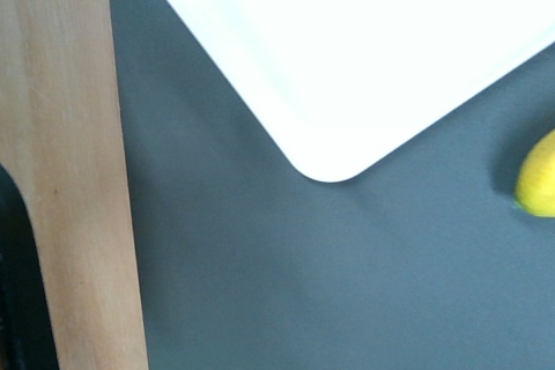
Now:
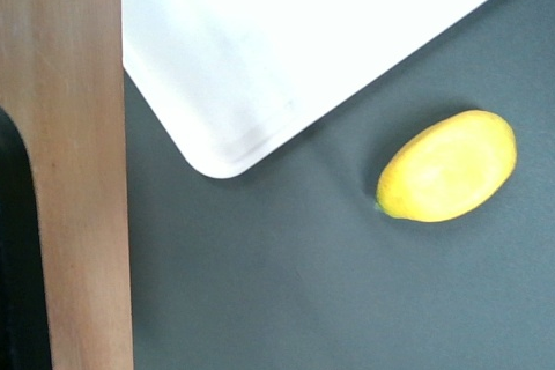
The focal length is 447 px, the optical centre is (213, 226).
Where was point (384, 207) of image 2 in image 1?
[527, 206]
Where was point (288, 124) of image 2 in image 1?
[408, 120]
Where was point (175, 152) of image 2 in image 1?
[275, 154]
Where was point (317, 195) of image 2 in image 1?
[438, 194]
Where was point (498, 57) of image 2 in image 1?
out of view
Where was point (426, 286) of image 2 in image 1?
out of view
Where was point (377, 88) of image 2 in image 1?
[513, 76]
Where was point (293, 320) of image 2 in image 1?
[406, 324]
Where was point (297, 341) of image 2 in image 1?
[411, 345]
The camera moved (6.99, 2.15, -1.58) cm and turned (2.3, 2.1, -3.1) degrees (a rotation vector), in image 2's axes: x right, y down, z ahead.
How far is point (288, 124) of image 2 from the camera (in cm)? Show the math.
Same point in image 1: (408, 120)
Lens distortion: small
Without the rotation = (408, 120) rotated by (-2.3, -2.1, 3.1) degrees = (392, 150)
Disparity in x = 392 - 288 = 104 px
Pixels from centre = 392 - 213 = 179 px
Depth = (focal length * move right - pixels from centre * move ahead) / disparity = (447 * 6.99 - 179 * (-1.58)) / 104 = (3124.53 - (-282.82)) / 104 = 3407.35 / 104 = 32.8 cm
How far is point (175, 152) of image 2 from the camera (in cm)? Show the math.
Same point in image 1: (275, 154)
Lens distortion: small
Without the rotation = (275, 154) rotated by (-2.3, -2.1, 3.1) degrees = (261, 176)
Disparity in x = 261 - 175 = 86 px
Pixels from centre = 261 - 213 = 48 px
Depth = (focal length * move right - pixels from centre * move ahead) / disparity = (447 * 6.99 - 48 * (-1.58)) / 86 = (3124.53 - (-75.84)) / 86 = 3200.37 / 86 = 37.2 cm
